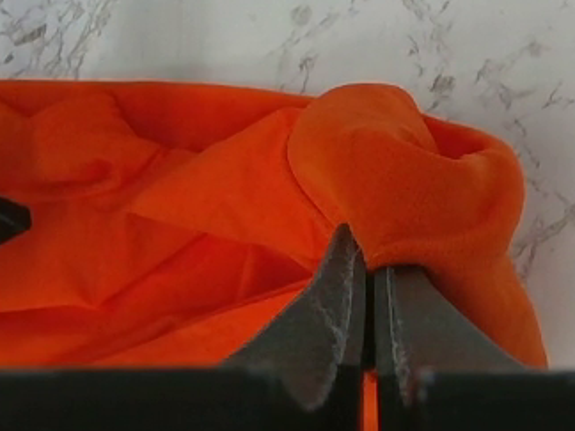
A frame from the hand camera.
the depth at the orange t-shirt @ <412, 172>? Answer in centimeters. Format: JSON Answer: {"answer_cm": 13.7}
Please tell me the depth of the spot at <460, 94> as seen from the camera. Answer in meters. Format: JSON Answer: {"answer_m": 0.344}
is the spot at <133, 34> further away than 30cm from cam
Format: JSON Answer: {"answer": true}
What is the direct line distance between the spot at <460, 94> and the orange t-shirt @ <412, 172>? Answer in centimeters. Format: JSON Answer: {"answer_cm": 22.3}
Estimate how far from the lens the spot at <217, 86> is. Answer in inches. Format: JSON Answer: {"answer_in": 15.1}
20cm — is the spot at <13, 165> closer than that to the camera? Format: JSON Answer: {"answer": false}
